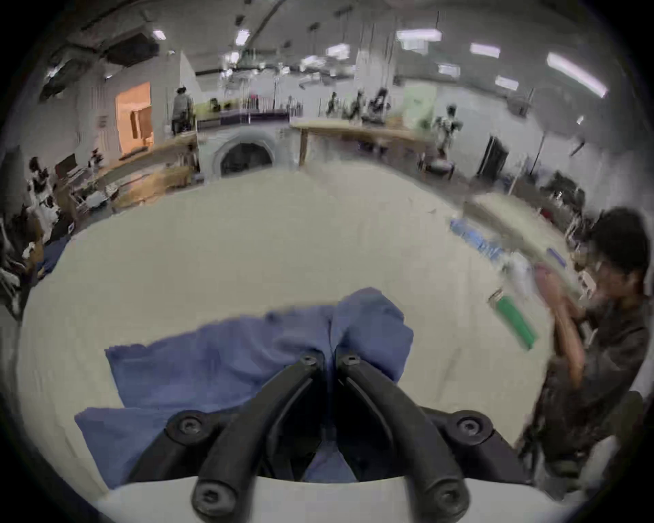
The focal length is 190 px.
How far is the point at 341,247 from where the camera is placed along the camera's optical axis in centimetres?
41.6

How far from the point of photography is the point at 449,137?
2.813 metres

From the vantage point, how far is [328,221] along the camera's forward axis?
0.487m

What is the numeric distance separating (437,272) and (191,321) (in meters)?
0.483

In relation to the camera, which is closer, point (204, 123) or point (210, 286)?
point (210, 286)

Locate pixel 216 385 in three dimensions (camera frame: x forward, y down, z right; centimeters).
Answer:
(14.7, 12.3, -11.0)

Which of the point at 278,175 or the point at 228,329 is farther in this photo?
the point at 278,175

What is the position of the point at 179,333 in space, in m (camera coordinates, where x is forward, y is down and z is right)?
(0.232, 0.111, -0.230)

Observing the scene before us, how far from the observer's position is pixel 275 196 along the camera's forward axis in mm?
568

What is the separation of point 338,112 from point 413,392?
22.971 feet

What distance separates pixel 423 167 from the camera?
328.9 centimetres

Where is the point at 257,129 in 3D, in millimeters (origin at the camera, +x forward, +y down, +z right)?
(943, -798, -420)

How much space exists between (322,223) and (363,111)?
5120 mm

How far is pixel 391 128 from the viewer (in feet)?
6.155

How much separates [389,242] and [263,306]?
319mm

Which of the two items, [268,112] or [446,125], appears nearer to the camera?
[268,112]

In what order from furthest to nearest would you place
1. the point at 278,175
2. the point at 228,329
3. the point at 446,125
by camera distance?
the point at 446,125
the point at 278,175
the point at 228,329

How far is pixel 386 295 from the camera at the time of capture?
330 mm

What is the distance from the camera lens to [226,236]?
0.412 metres

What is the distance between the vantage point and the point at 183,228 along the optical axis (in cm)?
42.5

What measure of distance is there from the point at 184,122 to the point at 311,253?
2.544 m

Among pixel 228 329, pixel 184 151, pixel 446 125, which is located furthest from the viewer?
pixel 446 125

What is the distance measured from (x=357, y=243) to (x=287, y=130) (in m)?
1.059
